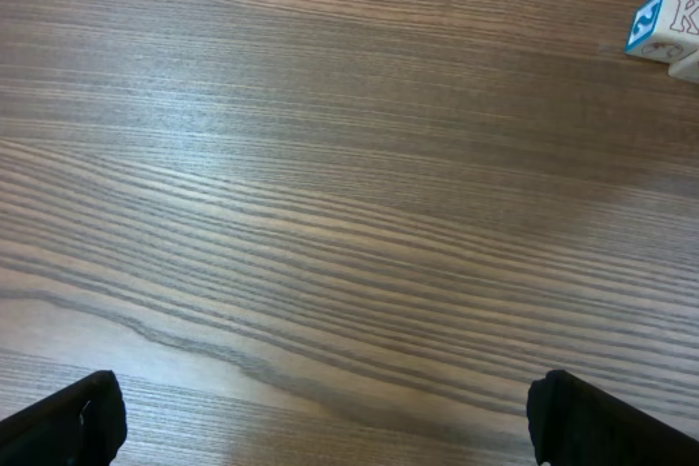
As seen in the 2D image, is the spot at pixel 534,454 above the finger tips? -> No.
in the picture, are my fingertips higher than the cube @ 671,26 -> No.
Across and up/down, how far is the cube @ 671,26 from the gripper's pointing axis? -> The gripper should go 0.198 metres right and 0.075 metres up.
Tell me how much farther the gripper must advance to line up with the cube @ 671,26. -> 0.209 metres along the approach axis.
